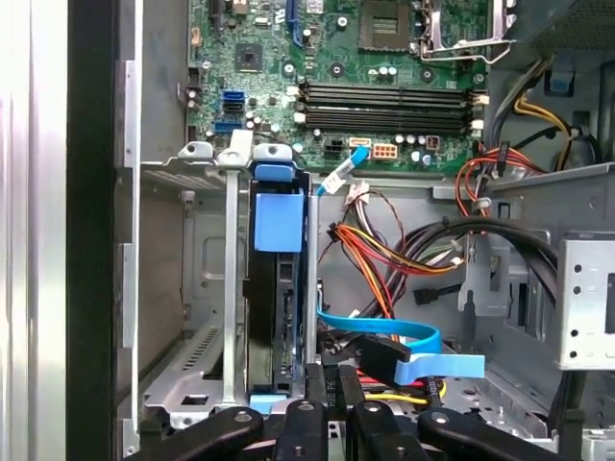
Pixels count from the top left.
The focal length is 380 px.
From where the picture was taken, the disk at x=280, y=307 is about 7.0 in away.
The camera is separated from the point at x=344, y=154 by 12.2 in.
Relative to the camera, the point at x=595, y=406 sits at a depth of 7.7 in.
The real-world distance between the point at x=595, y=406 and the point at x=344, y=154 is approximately 9.0 in.
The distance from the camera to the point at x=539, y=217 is 9.6 in.
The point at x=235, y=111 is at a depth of 12.0 in.
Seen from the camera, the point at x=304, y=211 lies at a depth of 7.1 in.
